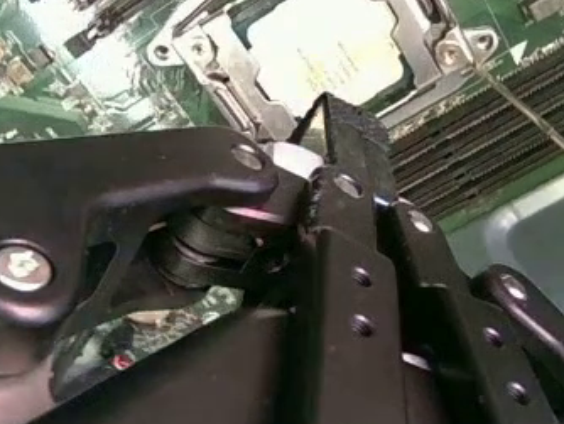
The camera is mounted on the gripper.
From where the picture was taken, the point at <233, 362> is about 8.1 centimeters away.
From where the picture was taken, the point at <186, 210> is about 10.8 centimeters away.
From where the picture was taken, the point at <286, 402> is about 7.5 centimeters away.
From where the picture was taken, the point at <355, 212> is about 12.2 centimeters away.
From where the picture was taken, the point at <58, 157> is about 9.1 centimeters away.
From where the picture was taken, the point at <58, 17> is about 21.9 centimeters away.
